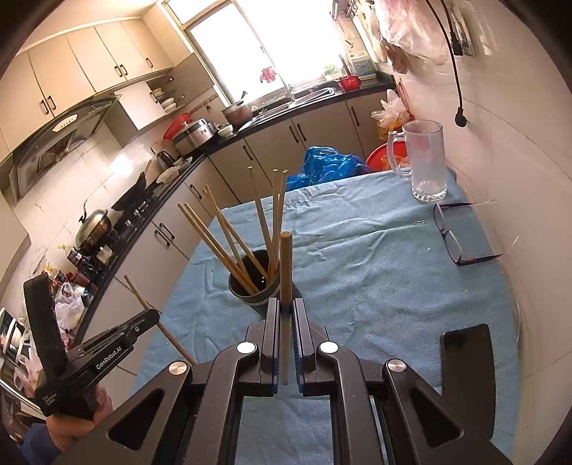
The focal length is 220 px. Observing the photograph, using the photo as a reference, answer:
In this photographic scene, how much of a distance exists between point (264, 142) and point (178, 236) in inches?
33.39

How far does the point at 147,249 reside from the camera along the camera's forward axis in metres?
1.029

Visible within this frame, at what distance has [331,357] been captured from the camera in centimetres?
7.2

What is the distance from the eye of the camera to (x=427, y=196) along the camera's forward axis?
0.365 m

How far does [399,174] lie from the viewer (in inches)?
15.57

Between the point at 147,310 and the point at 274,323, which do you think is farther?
the point at 147,310

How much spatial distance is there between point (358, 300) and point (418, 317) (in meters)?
0.097

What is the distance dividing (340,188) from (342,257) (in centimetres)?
21.8

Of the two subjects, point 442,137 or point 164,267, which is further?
point 164,267

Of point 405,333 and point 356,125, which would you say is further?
point 356,125

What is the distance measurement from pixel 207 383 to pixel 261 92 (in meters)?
2.137

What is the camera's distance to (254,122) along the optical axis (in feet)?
4.806

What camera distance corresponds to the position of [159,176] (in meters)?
1.514

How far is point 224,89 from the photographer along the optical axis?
1608 mm

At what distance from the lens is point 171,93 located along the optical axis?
1.561 metres

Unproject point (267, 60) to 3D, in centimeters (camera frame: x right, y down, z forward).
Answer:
(-12.2, -159.9, 137.8)

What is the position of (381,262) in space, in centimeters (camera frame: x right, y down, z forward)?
(16.2, 2.4, 33.4)
